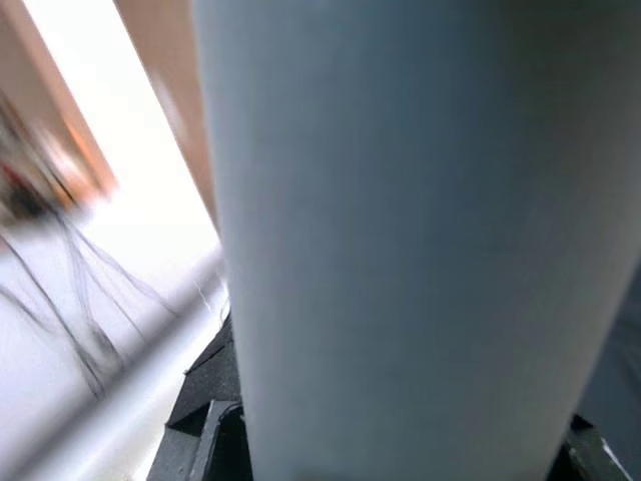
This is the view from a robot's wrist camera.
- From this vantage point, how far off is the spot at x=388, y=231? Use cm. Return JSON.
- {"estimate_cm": 4.5}
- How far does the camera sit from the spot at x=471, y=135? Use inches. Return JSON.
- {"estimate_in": 1.6}
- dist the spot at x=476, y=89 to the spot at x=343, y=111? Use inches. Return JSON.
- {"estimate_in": 0.5}
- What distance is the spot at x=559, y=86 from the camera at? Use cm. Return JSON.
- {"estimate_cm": 4.1}
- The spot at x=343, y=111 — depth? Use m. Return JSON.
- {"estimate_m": 0.042}
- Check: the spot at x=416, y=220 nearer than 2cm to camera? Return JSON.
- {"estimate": false}
